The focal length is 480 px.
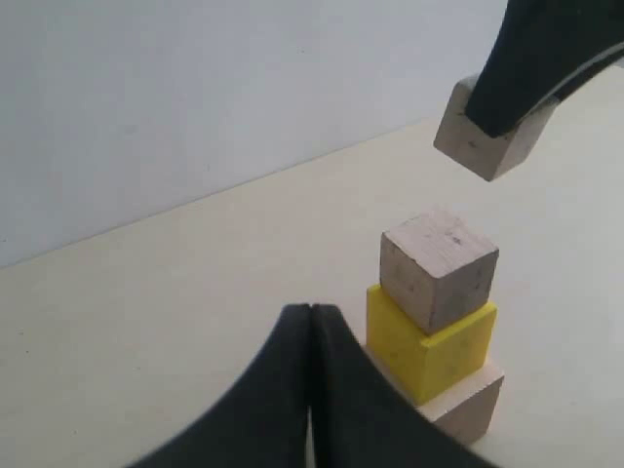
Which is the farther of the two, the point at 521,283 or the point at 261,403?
the point at 521,283

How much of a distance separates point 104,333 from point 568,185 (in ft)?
1.971

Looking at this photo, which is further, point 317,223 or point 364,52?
point 364,52

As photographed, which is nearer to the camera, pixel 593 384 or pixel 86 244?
pixel 593 384

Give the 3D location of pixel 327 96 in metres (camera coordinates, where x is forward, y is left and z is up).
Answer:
(0.707, -0.025, 0.171)

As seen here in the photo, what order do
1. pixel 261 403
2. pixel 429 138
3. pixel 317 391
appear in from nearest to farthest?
pixel 261 403
pixel 317 391
pixel 429 138

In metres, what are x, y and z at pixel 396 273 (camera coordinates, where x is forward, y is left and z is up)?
(0.304, -0.055, -0.039)

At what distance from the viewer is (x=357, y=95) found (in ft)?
2.412

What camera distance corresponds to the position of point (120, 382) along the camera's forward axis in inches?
17.85

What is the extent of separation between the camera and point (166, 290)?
54.7 cm

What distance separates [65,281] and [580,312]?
563mm

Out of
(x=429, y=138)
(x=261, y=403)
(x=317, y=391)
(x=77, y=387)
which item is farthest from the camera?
(x=429, y=138)

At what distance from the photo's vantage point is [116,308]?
52.8cm

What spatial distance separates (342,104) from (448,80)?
0.700 feet

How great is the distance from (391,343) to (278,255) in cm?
26.9

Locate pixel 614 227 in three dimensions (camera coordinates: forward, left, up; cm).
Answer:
(57.8, -36.3, -1.8)

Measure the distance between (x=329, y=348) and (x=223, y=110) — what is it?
0.579m

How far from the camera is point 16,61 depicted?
1.620ft

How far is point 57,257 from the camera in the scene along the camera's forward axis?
0.605 metres

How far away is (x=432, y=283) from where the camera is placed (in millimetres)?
272

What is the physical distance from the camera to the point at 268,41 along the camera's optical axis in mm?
618

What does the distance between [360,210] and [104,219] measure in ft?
1.103

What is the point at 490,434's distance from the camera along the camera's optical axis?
0.391 meters
